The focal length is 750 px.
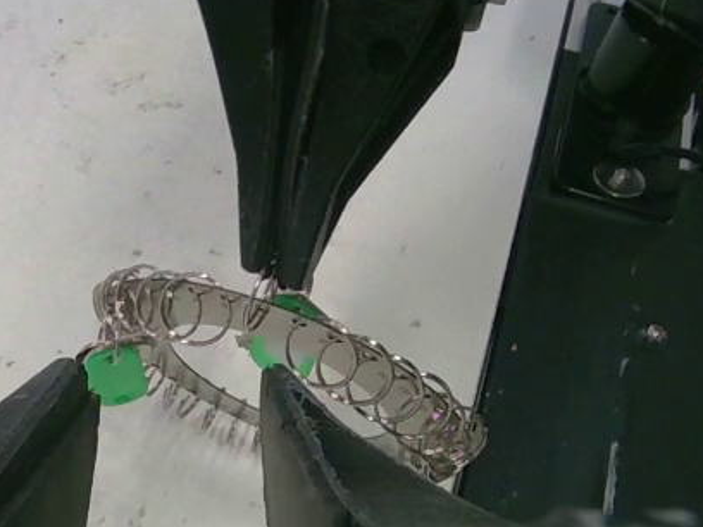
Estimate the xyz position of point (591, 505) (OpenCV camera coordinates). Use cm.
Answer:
(10.8, 11.2, 36.7)

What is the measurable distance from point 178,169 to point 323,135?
0.297 meters

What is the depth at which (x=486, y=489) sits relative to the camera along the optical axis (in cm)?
36.2

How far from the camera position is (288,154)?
0.581 feet

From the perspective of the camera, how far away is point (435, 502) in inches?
3.22

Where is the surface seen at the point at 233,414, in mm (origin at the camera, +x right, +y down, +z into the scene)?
(-57, 73, 354)

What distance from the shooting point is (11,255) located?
388mm

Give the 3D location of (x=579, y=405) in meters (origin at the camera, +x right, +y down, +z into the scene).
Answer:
(0.110, 0.071, 0.397)

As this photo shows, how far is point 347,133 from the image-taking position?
0.550ft

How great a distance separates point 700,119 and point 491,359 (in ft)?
0.851

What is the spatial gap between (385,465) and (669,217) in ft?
1.413

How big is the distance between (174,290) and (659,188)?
0.363 meters

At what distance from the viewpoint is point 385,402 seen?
22.5 cm

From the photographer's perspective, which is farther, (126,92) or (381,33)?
(126,92)

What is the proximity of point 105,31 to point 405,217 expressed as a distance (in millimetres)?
254

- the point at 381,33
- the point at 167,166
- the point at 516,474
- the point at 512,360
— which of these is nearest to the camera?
the point at 381,33

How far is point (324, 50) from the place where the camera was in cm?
15.3

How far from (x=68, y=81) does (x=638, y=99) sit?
14.30 inches

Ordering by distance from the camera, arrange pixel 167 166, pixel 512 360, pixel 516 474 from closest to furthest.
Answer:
pixel 516 474, pixel 512 360, pixel 167 166

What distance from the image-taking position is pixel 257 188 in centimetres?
18.3

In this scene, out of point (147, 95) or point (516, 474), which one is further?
point (147, 95)

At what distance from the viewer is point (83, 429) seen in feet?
0.419

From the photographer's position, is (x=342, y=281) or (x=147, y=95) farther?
(x=147, y=95)
